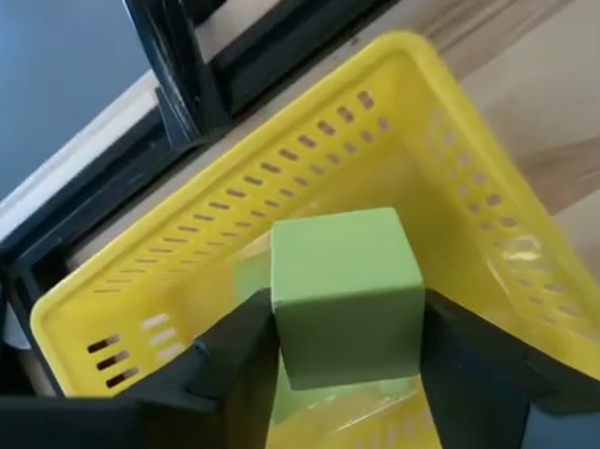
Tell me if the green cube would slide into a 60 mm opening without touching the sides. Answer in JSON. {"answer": true}
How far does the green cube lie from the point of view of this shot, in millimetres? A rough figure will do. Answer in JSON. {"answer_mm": 94}
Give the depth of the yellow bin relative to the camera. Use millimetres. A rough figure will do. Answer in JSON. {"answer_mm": 161}
